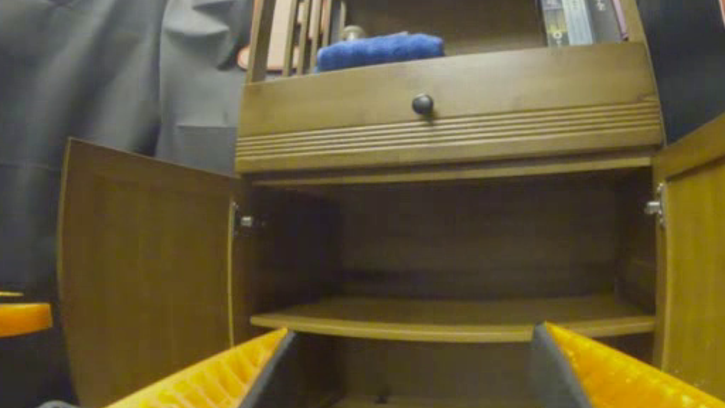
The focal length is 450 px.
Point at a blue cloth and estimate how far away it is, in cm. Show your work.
Pixel: (388, 47)
Opposite edges: (316, 58), (442, 42)
Apparent size = sqrt((442 - 316)^2 + (58 - 42)^2) = 127 px
Physical size: about 18.8 cm
Distance = focal length * physical size / apparent size = 450 * 18.8 / 127 = 66.6 cm
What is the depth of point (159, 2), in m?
1.008
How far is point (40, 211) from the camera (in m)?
0.590
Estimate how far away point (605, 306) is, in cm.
62.6
